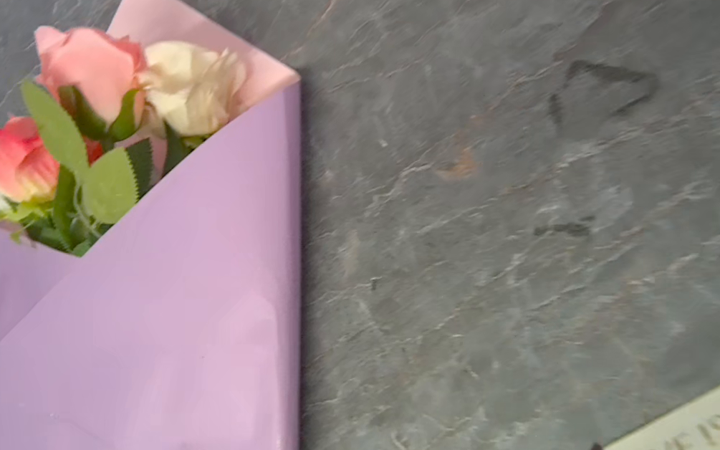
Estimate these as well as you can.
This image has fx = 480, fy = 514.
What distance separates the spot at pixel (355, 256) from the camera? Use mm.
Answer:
Close to 273 millimetres.
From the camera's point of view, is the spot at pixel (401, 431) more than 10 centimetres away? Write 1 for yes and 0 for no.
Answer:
1
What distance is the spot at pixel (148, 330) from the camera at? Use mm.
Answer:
Its depth is about 281 millimetres.
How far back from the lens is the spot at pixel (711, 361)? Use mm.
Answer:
Somewhere near 190 millimetres.
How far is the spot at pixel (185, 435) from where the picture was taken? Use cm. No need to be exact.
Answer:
It's 27 centimetres away.
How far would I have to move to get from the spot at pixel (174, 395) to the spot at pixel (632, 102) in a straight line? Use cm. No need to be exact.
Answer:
Close to 27 centimetres.
